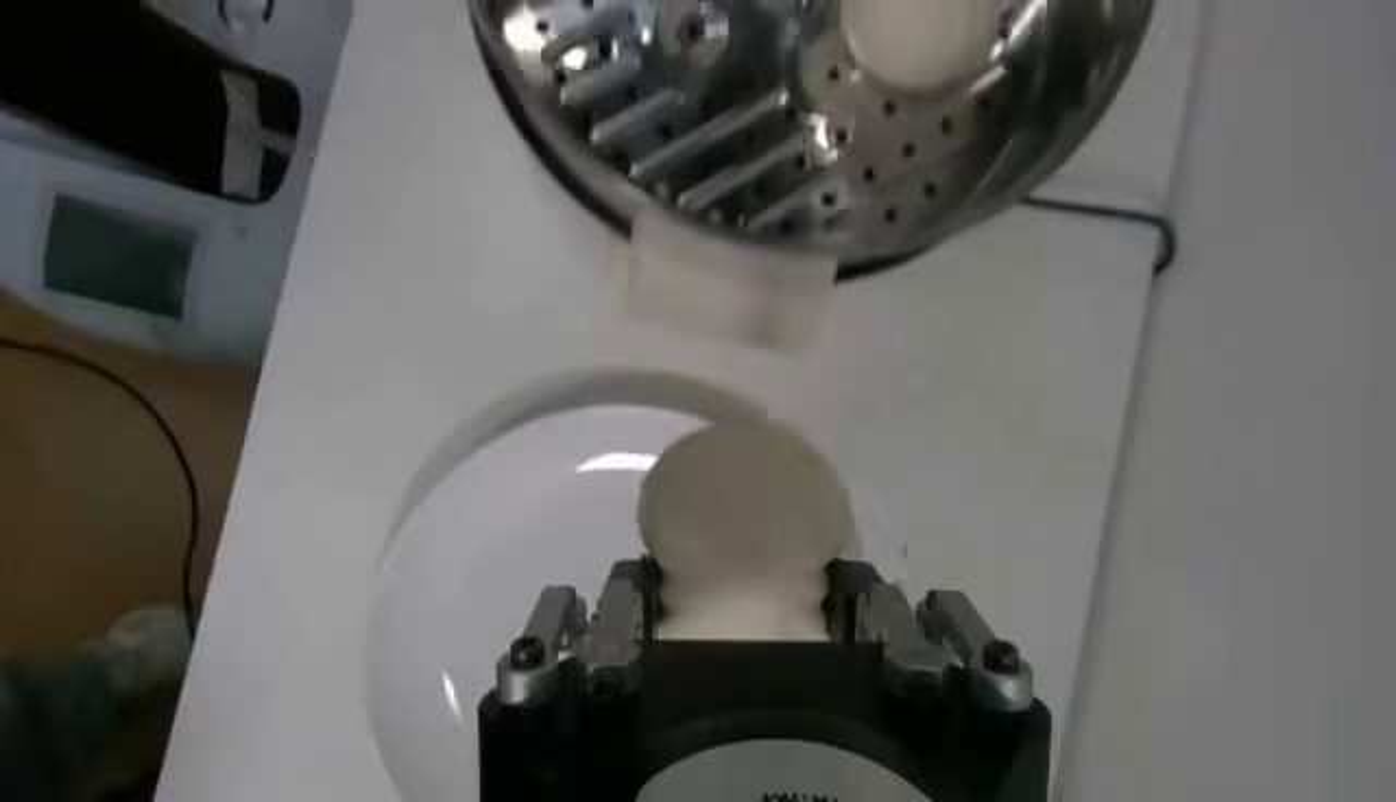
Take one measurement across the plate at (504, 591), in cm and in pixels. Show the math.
Actual size ≈ 24.7 cm
Edges: (382, 745), (609, 407)
Size in pixels = √((609 - 382)² + (745 - 407)²) = 407 px
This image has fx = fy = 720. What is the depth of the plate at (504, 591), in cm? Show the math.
Depth = focal length · actual size / size in pixels = 720 · 24.7 / 407 = 43.7 cm
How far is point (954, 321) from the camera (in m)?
0.512
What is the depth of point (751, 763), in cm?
12.3
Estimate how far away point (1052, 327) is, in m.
0.521
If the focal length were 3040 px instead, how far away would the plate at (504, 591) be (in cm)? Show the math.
Depth = focal length · actual size / size in pixels = 3040 · 24.7 / 407 = 184.5 cm
